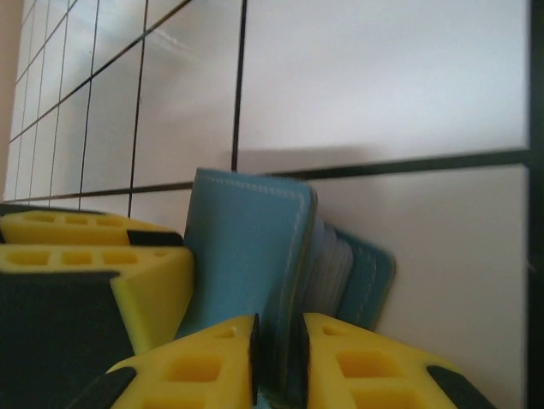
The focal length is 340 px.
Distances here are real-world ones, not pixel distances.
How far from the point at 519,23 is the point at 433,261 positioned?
57mm

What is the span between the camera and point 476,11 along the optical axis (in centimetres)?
8.1

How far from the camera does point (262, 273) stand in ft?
0.31

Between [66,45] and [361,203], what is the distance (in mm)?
394

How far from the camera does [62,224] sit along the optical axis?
121mm

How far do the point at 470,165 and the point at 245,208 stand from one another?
0.06 m

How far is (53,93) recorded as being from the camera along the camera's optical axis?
379mm

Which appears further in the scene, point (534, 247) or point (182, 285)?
point (182, 285)

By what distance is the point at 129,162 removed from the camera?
8.45 inches

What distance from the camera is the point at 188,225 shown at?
0.13 m

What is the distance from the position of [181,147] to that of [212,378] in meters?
0.13

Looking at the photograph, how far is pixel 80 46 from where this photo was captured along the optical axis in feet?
1.05

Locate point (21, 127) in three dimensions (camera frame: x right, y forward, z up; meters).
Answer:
(-0.372, 0.500, 0.115)

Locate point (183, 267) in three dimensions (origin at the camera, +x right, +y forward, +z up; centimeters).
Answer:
(-3.0, 11.6, -2.2)

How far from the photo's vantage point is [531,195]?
0.07m

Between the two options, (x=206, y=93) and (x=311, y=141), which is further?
(x=206, y=93)

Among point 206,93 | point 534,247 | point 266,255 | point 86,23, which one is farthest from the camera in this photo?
point 86,23

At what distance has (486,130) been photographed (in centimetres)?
7.7

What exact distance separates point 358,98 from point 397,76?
1.3cm

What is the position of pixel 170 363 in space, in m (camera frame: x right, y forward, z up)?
(-0.020, 0.067, -0.032)

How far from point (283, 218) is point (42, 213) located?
98mm

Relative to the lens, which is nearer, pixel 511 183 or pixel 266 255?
pixel 511 183

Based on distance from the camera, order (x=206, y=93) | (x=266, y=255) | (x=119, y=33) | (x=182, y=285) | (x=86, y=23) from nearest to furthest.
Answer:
(x=266, y=255)
(x=182, y=285)
(x=206, y=93)
(x=119, y=33)
(x=86, y=23)
